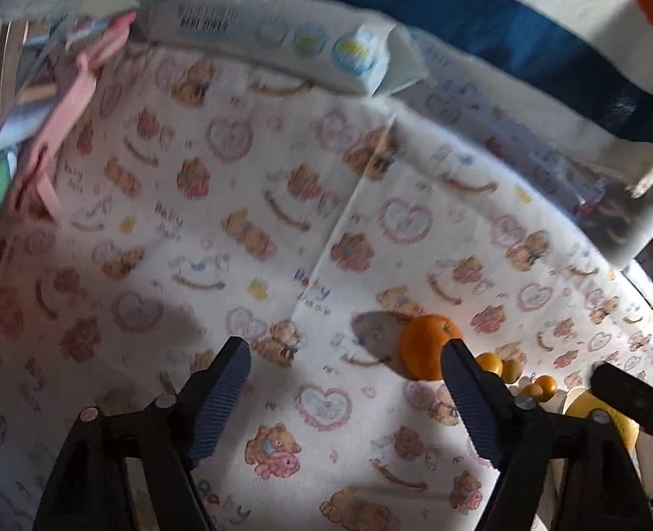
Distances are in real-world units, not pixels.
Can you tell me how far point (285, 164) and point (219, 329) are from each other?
0.115 metres

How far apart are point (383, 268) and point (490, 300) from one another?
9.4 cm

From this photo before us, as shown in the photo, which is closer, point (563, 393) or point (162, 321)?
point (162, 321)

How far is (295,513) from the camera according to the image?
0.111 metres

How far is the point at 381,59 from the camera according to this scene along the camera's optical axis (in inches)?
5.30

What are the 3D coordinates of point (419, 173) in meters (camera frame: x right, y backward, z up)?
(0.057, -0.173, 0.057)

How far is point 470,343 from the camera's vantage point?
9.44 inches

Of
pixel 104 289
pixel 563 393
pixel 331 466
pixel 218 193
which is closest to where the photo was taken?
pixel 331 466

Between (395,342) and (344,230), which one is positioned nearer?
(344,230)

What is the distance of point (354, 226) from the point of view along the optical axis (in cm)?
20.1

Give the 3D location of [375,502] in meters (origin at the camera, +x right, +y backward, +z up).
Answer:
(0.025, -0.126, -0.134)

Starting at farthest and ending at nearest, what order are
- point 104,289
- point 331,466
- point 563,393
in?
point 563,393, point 104,289, point 331,466

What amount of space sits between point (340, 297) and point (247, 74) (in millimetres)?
176

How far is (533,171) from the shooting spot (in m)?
0.237

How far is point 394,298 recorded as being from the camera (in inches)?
8.97

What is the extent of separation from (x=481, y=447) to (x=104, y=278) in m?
0.232

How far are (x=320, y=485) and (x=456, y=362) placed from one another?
102 mm

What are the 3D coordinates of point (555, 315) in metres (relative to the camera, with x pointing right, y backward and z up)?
(0.205, -0.206, -0.046)

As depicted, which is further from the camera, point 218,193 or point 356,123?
point 218,193

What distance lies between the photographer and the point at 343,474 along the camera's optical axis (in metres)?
0.136

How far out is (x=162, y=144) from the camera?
7.36 inches

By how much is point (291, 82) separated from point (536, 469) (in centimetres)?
20.4

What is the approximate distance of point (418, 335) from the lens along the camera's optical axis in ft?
0.647
